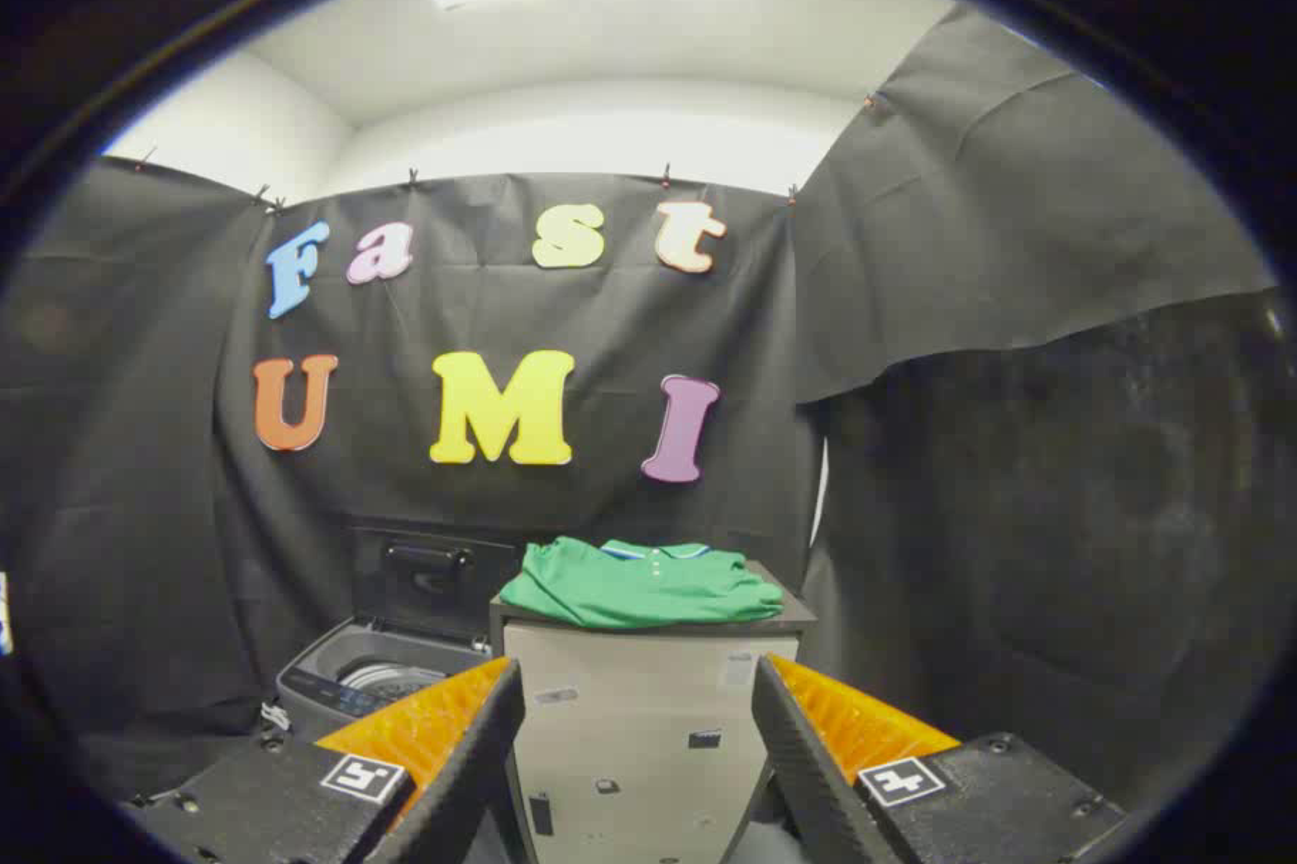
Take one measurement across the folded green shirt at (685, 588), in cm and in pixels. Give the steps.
Physical size ~ 33.5 cm
Endpoints: (509, 579), (785, 594)
Size in the image = sqrt((785 - 509)**2 + (594 - 579)**2) = 276 px
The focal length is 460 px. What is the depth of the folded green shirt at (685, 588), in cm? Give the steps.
Distance = focal length * physical size / size in the image = 460 * 33.5 / 276 = 55.8 cm
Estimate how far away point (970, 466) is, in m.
0.561
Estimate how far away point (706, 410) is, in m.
1.091
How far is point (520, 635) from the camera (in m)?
0.486
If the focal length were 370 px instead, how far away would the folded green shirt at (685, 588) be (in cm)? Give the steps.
Distance = focal length * physical size / size in the image = 370 * 33.5 / 276 = 44.9 cm
